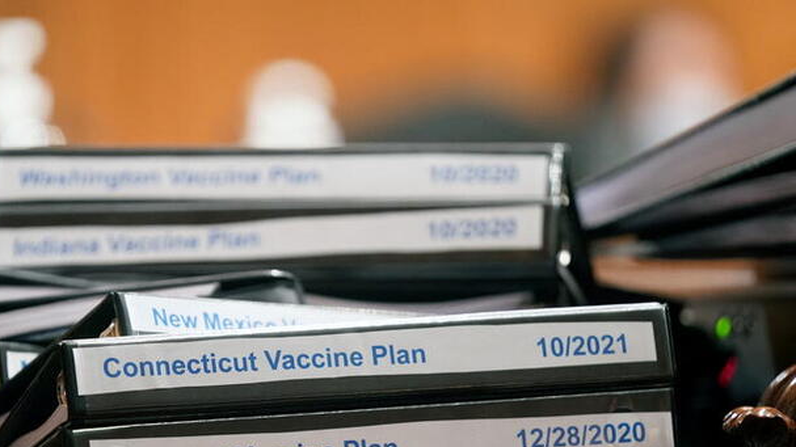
Q1. How far is the binder spine at (x=373, y=362) from where the picture was taken? Give it in millimeters.
A1. 782mm

Q2. what's the real distance the stack of binders at (x=298, y=218) to the binder spine at (x=373, y=362)
Give it in millimeters.
A2. 259mm

Q3. In this picture, how far from the camera is the stack of binders at (x=298, y=218)? Give it in millimeters.
A3. 1026mm

Q4. How far are the point at (x=742, y=118) and the point at (x=707, y=207) from each other? Give it in millimeters.
A4. 76mm

Q5. In this picture, how far from the camera is the point at (x=707, y=392)? Give it in millimeters.
A5. 1041mm

Q6. How far away does the point at (x=742, y=118) sit from the point where this was shot? Give it in millimeters.
A6. 907mm

Q7. How far away does the point at (x=527, y=372) sit from the point where this was shot? Give it in millimeters.
A7. 793mm

